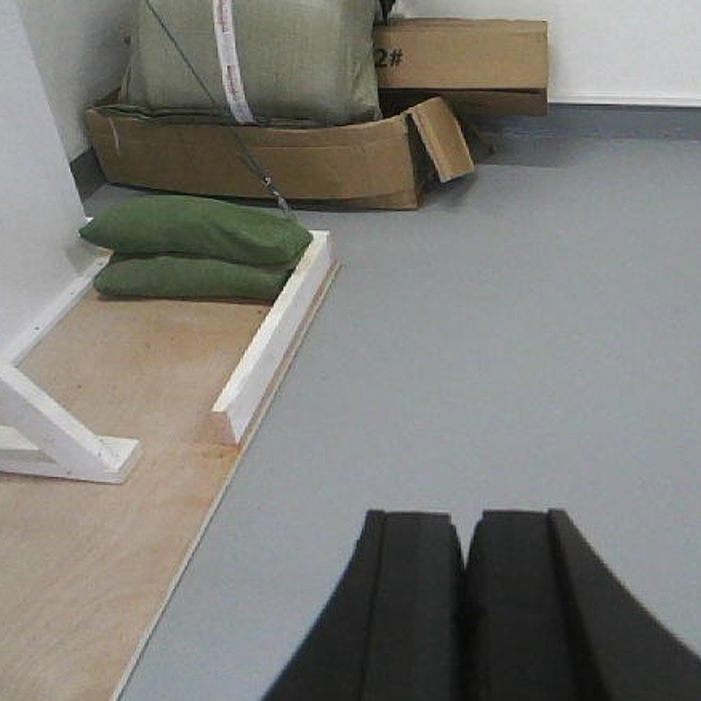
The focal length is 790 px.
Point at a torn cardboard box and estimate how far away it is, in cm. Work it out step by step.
Location: (378, 164)
Edge pixels: (96, 153), (469, 153)
Size in the image = 469 - 96 = 373 px
Actual size ≈ 104.2 cm
Distance = focal length * actual size / size in the image = 790 * 104.2 / 373 = 220.7 cm
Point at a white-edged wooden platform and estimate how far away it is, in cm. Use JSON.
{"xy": [69, 567], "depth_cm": 121.0}
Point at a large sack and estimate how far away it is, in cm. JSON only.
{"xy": [303, 48], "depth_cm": 193.9}
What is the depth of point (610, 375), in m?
1.579
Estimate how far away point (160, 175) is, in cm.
221.9
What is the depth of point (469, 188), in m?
2.271
